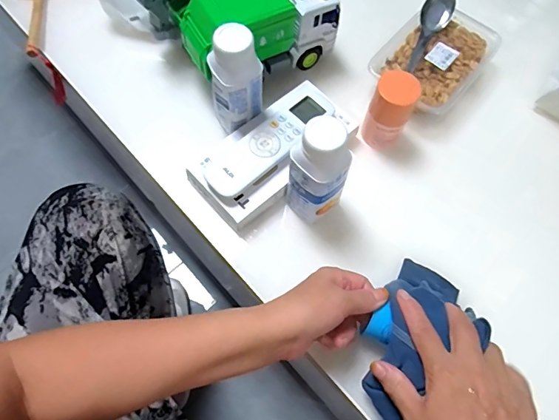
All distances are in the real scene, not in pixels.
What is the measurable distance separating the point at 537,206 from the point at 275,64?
0.370 m

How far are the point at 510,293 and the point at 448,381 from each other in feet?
0.812

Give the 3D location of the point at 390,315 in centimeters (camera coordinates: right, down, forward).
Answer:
(10.2, 9.6, 37.7)

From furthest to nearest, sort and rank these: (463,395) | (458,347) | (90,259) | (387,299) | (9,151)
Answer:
(9,151)
(90,259)
(387,299)
(458,347)
(463,395)

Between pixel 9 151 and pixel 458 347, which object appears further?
pixel 9 151

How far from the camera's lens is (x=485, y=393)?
30.4cm

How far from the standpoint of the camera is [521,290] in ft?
1.639

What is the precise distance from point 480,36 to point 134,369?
0.566 meters

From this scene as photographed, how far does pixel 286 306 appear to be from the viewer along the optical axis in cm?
34.6

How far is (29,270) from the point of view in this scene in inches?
16.79

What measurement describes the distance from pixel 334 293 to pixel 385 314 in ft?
0.199

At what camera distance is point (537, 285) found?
49.2 cm

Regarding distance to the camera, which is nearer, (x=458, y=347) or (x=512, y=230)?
(x=458, y=347)

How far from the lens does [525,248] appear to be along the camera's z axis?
506mm

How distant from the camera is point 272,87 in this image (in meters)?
0.551

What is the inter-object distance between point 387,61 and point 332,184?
241 millimetres

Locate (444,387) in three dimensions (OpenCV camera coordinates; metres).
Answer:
(0.124, 0.134, 0.312)

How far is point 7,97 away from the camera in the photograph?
3.349 ft

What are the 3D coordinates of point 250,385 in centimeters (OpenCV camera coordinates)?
(-5.4, 32.4, 76.1)

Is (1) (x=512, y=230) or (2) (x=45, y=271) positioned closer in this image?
(2) (x=45, y=271)

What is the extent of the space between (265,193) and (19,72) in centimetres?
97.5

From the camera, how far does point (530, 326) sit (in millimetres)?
485

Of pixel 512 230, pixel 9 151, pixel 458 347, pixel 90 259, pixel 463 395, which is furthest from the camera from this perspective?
pixel 9 151
